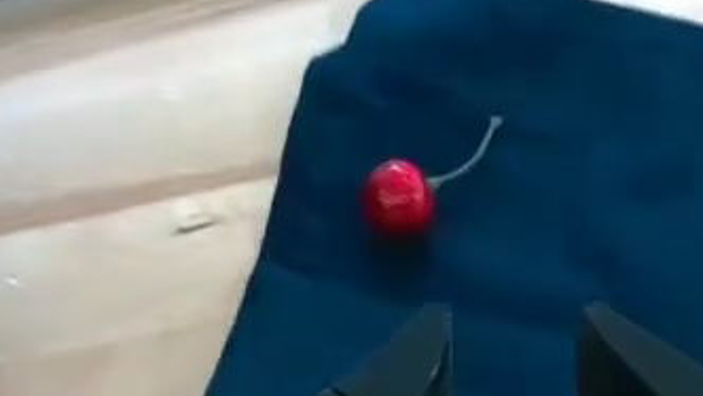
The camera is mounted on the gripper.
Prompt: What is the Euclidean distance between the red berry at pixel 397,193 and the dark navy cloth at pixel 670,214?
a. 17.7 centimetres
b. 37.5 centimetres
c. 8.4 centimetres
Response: c

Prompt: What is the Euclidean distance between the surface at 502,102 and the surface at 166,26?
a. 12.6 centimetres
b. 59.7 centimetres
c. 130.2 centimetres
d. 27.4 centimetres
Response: a

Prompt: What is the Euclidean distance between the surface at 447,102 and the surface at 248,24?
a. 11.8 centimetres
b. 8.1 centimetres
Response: b

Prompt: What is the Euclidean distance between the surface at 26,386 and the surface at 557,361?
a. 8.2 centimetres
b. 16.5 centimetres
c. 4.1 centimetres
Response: b

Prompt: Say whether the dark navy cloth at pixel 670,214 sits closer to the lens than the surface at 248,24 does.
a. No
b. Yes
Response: b

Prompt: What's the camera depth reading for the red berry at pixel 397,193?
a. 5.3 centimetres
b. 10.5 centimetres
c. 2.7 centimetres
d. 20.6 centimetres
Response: d

